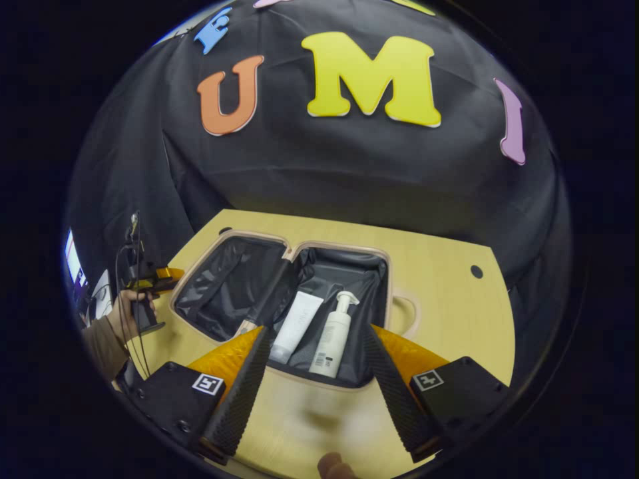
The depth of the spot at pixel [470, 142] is 441 mm.
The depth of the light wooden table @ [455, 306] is 420 mm.
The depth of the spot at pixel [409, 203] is 648 mm.
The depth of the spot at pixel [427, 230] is 689 mm.
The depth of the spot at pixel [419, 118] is 454 mm.
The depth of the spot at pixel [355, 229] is 699 mm.
